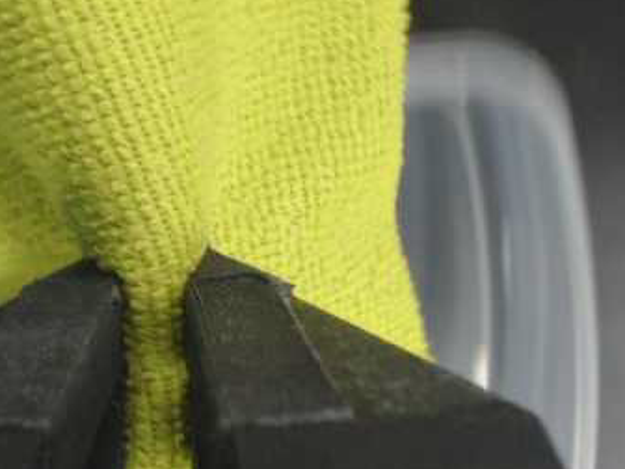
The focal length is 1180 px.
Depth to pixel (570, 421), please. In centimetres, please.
Approximately 35.2 centimetres.

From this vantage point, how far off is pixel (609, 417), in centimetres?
Approximately 35.4 centimetres.

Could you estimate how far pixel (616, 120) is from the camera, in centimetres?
Approximately 33.4 centimetres.

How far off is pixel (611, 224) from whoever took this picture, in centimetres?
Approximately 34.1 centimetres.

